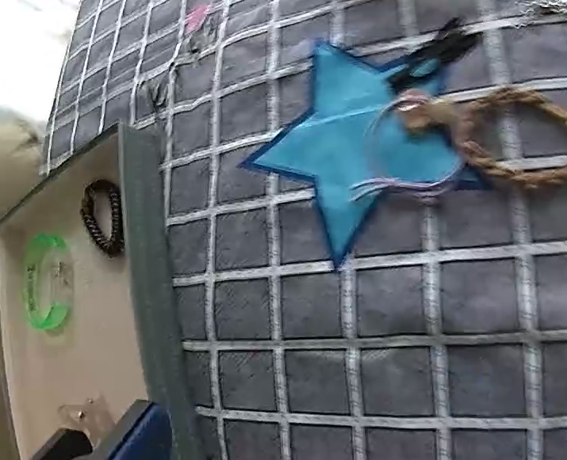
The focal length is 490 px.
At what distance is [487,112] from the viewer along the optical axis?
0.214 meters

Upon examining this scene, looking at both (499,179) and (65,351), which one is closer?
(499,179)

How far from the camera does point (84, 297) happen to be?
0.348 meters

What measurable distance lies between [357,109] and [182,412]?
0.197m

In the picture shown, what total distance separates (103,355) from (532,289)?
0.282 m

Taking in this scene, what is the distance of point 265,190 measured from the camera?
27.4 centimetres

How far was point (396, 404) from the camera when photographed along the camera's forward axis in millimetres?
215

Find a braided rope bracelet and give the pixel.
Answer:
(527, 138)

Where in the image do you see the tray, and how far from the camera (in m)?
[151,281], 0.287 m

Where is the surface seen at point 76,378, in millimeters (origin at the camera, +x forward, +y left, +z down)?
(343, 164, 109)

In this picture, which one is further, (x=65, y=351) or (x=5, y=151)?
(x=5, y=151)

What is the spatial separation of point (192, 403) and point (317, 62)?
8.38 inches

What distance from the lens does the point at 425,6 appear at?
24.1cm

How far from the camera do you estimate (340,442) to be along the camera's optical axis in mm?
226

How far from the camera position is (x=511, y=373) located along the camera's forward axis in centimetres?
18.8

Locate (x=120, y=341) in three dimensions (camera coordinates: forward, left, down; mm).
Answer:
(319, 115, 74)

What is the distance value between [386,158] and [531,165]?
0.236 feet

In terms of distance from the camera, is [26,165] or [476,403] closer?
[476,403]

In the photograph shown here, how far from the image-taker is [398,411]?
0.213 metres
